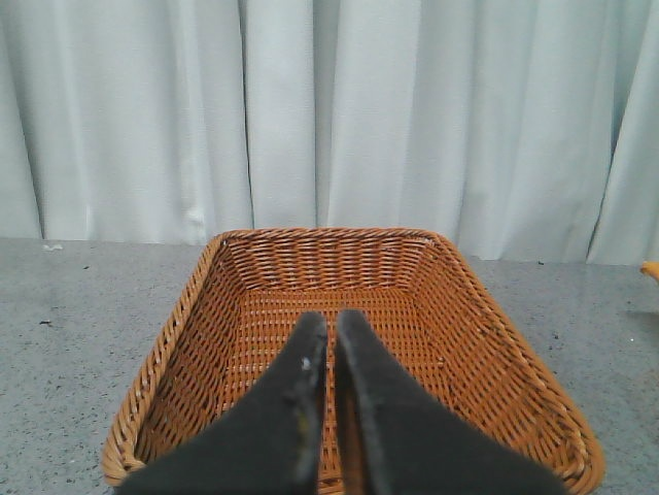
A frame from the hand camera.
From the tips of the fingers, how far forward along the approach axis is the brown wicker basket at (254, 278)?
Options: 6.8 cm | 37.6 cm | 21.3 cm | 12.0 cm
37.6 cm
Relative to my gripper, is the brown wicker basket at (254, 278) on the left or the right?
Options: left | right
left
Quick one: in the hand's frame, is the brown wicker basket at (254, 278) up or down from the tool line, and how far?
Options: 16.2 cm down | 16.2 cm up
16.2 cm down
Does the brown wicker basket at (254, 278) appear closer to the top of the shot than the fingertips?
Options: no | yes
yes
